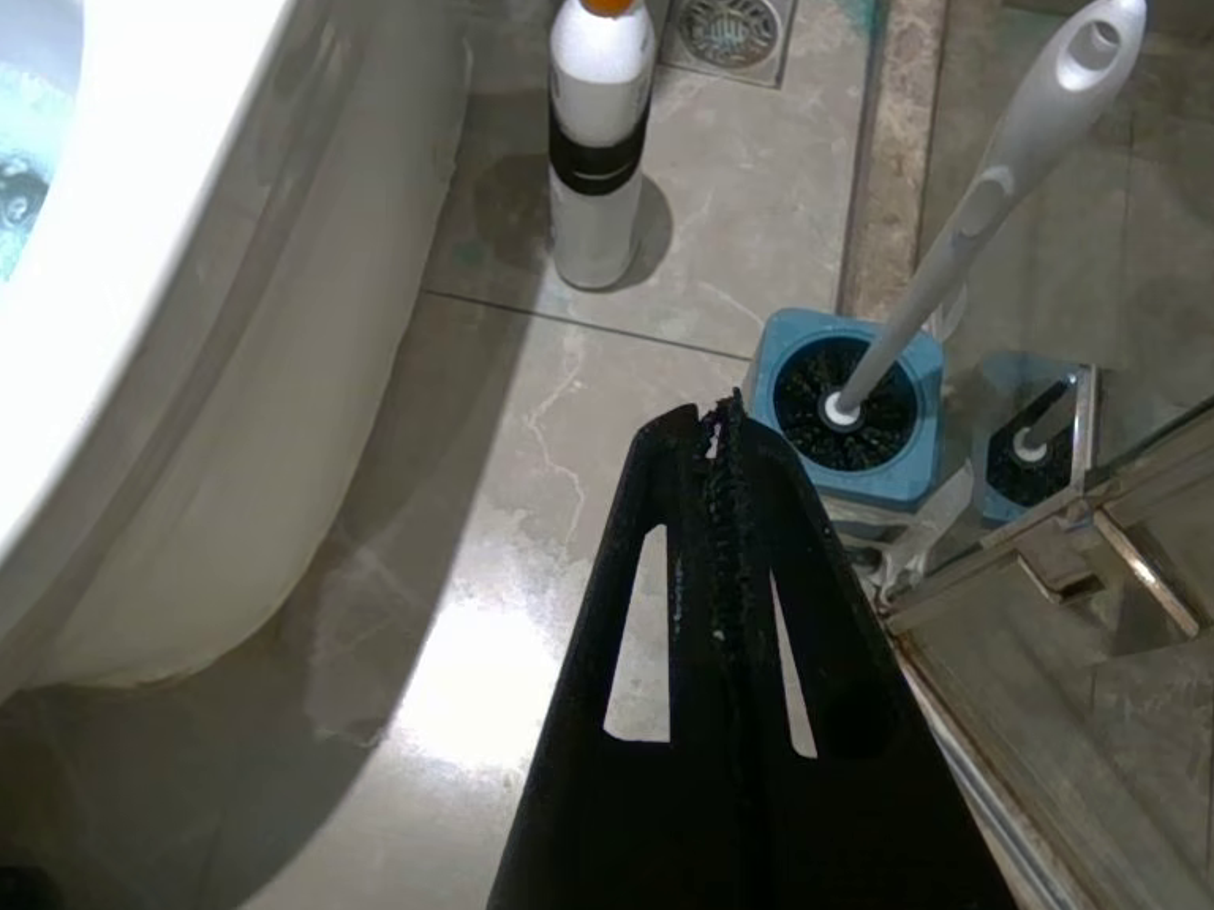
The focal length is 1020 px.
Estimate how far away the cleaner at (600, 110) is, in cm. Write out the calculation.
True span: about 5.6 cm
Opposite edges: (548, 108), (648, 113)
Span in pixels = sqrt((648 - 548)^2 + (113 - 108)^2) = 100 px
Depth = focal length * true span / span in pixels = 1020 * 5.6 / 100 = 57.1 cm
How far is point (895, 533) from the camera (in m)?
0.577
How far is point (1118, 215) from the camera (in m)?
0.386
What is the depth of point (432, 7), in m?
0.674
